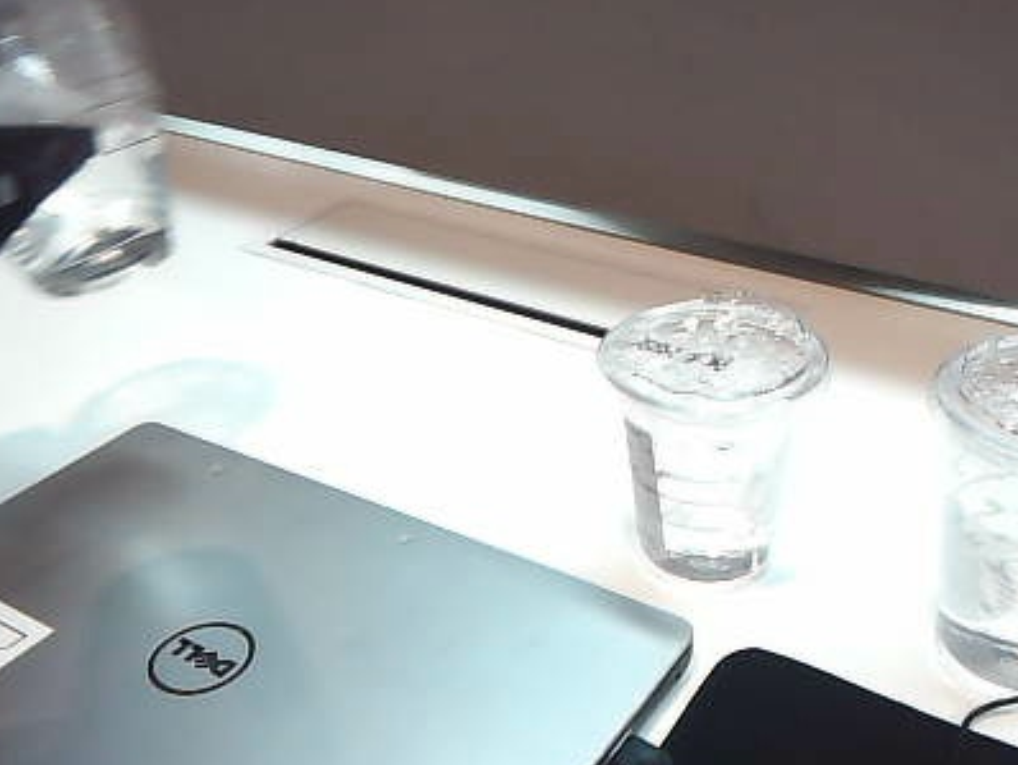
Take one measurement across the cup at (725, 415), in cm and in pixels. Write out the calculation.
Actual size ≈ 12.3 cm
Edge pixels: (700, 300), (760, 570)
Size in the image = √((760 − 700)² + (570 − 300)²) = 277 px
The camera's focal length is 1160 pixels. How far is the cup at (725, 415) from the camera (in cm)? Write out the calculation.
Distance from the camera = focal length × actual size ÷ size in the image = 1160 × 12.3 ÷ 277 = 51.5 cm
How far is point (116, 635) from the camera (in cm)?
46.9
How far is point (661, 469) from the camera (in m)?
0.479
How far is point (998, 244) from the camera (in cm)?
69.9
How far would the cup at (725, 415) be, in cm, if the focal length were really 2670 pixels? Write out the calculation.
Distance from the camera = focal length × actual size ÷ size in the image = 2670 × 12.3 ÷ 277 = 118.6 cm
